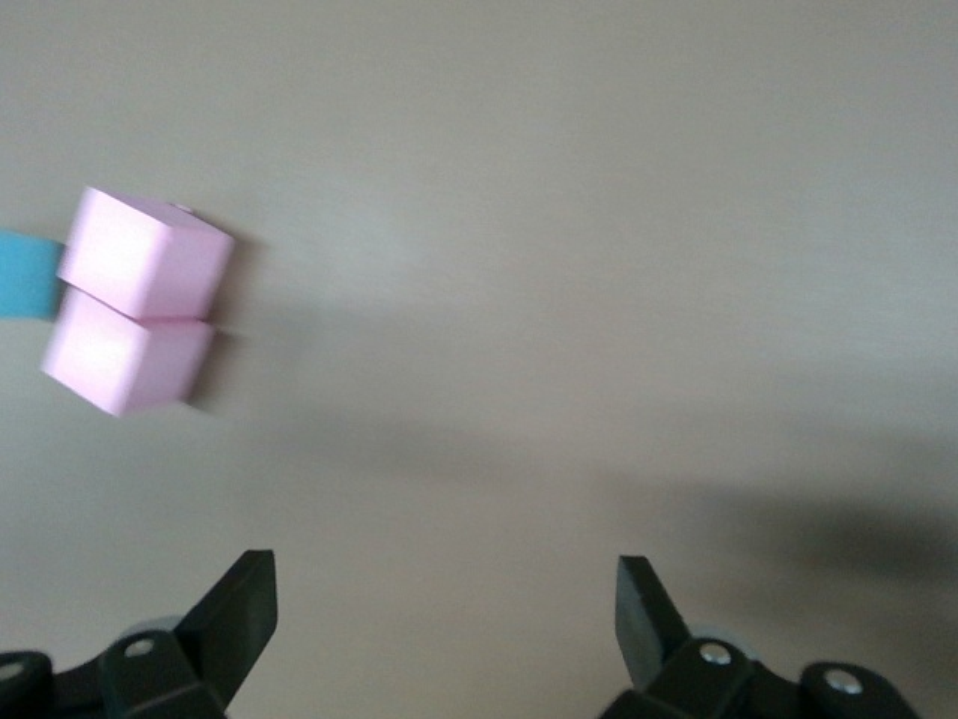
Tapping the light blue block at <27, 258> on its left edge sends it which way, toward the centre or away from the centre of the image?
toward the centre
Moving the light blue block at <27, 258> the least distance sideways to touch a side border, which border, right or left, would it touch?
left
